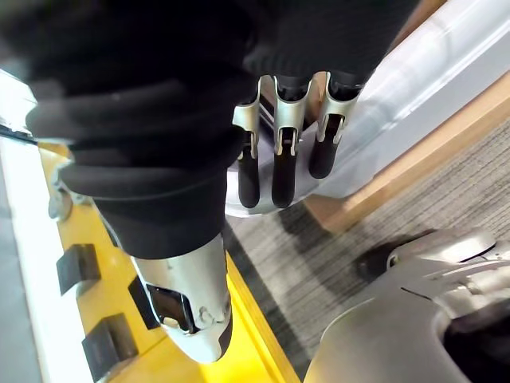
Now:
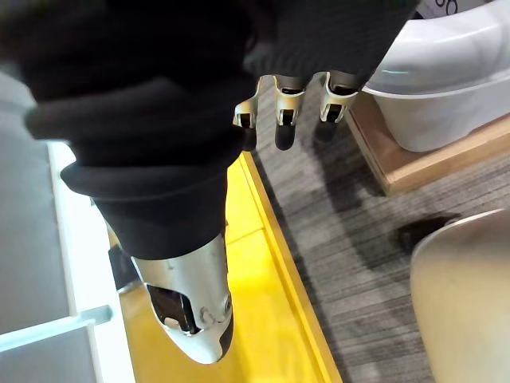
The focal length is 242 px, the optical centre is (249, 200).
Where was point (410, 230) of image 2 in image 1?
[365, 260]
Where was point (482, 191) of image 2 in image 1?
[415, 213]
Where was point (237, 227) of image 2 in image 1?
hidden
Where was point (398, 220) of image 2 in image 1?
[353, 252]
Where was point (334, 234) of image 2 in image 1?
[303, 275]
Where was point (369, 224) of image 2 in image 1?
[330, 260]
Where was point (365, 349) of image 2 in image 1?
out of view
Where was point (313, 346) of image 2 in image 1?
out of view
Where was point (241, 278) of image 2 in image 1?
hidden
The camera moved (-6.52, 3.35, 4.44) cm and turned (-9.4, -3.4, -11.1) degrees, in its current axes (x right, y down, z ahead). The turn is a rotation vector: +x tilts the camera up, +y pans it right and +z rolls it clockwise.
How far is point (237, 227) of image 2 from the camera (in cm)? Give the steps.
Match in image 1: hidden, so can't triangulate
Depth: about 48.1 cm
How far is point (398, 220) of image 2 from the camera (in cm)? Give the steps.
Match in image 1: (353, 252)
Lens distortion: small
With the camera's turn undone = (353, 252) rotated by (9.4, 3.4, 11.1) degrees = (359, 233)
Disparity in x = 359 - 398 = -39 px
Pixels from centre = 359 - 249 = 110 px
Depth = (focal length * move right - pixels from centre * move ahead) / disparity = (242 * (-6.52) - 110 * 4.44) / (-39) = (-1577.84 - 488.4) / (-39) = -2066.24 / (-39) = 53.0 cm
